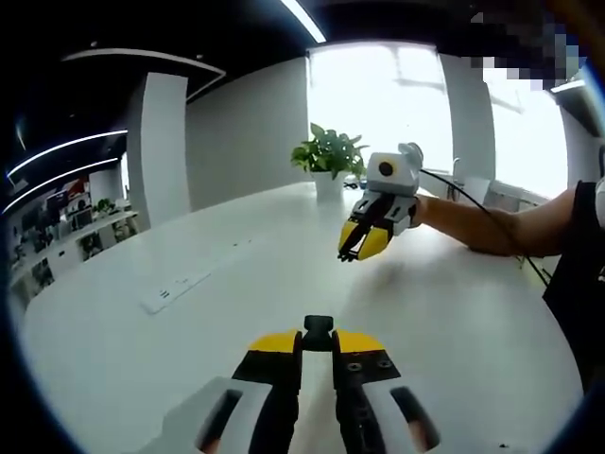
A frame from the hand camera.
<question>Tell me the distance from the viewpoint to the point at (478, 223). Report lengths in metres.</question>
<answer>0.304 m</answer>
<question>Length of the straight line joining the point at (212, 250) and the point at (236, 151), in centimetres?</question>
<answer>250.6 cm</answer>
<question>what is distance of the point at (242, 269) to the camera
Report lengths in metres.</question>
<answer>0.333 m</answer>
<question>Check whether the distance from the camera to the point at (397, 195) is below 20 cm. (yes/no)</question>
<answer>no</answer>
